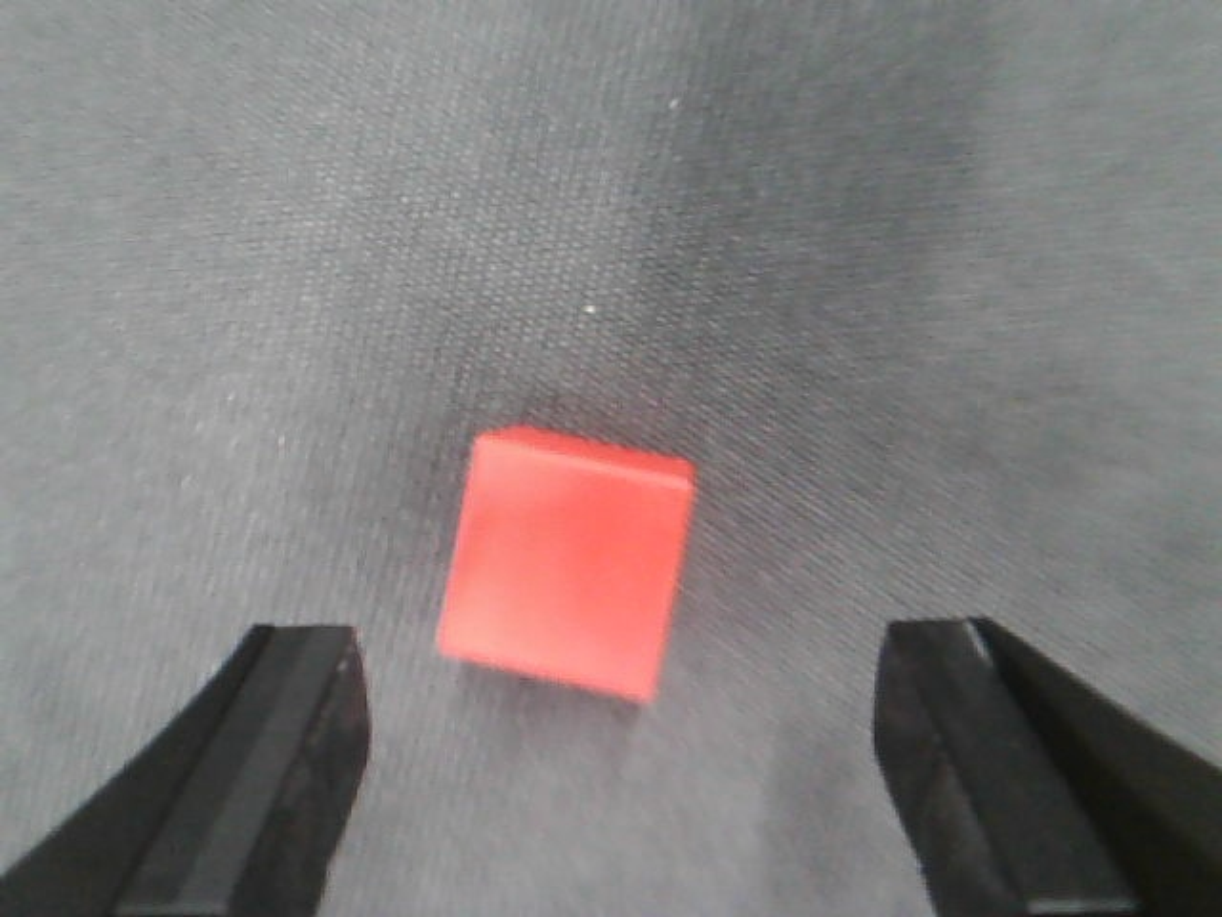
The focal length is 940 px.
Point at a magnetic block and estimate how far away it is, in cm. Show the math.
Pixel: (569, 524)
Endpoints: (457, 539), (676, 583)
Size in the image = √((676 - 457)² + (583 - 539)²) = 223 px
True size ≈ 3.4 cm
Depth = focal length × true size / size in the image = 940 × 3.4 / 223 = 14.3 cm
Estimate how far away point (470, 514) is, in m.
0.143
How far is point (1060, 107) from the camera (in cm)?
16.9
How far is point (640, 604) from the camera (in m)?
0.142
